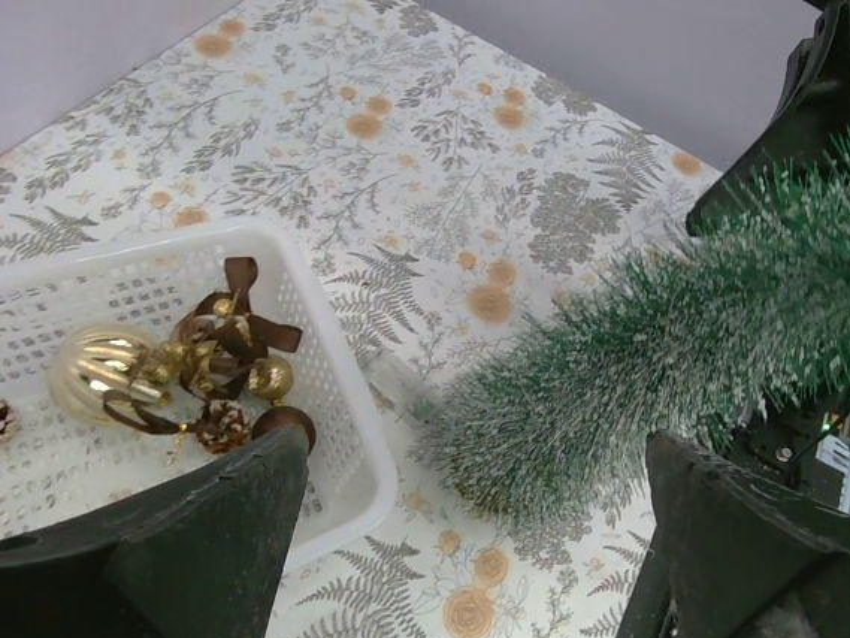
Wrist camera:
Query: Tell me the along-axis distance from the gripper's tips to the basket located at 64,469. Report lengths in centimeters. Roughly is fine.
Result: About 14 cm, forward only.
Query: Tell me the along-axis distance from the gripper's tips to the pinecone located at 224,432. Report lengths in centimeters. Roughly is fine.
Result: About 16 cm, forward only.
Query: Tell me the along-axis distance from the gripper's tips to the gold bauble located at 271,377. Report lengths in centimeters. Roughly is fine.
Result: About 21 cm, forward only.
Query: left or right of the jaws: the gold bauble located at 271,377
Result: left
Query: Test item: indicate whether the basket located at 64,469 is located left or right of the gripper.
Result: Left, I think.
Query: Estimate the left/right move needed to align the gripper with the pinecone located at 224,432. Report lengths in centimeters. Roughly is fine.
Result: Around 19 cm left.
